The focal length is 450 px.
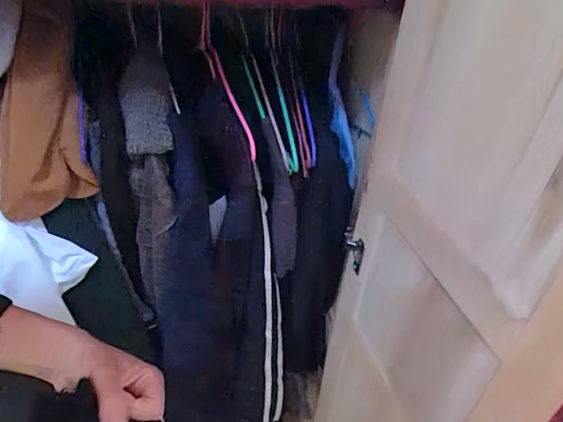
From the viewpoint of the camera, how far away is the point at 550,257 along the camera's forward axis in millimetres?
334

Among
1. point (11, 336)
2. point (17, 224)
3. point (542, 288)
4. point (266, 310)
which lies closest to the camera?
point (542, 288)

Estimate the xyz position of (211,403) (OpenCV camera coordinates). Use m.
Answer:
(-0.139, 0.379, 0.870)

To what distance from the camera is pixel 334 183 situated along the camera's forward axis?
66.7 centimetres

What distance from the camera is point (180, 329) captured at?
776 mm

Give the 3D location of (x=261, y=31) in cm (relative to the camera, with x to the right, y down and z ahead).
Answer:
(-2.8, -25.0, 62.9)

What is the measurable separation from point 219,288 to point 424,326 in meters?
0.341

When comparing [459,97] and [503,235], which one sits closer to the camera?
[503,235]

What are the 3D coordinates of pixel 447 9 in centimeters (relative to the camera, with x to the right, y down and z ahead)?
(15.1, -18.3, 41.6)

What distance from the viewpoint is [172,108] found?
2.068ft

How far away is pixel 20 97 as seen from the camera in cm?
56.6

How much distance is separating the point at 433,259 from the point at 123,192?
1.453 feet

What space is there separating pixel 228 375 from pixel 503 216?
0.612 meters

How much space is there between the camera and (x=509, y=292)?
372 millimetres

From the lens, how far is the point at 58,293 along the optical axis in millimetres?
626

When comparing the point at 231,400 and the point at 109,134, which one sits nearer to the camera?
the point at 109,134

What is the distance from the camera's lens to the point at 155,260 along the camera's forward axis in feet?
2.326

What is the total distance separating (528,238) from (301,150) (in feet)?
1.084

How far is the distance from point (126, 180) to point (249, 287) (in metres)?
0.252

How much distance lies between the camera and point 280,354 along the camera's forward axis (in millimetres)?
819

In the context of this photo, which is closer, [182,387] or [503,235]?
[503,235]

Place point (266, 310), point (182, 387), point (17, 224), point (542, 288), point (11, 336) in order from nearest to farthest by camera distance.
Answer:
1. point (542, 288)
2. point (11, 336)
3. point (17, 224)
4. point (266, 310)
5. point (182, 387)

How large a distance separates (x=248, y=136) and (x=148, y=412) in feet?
1.100
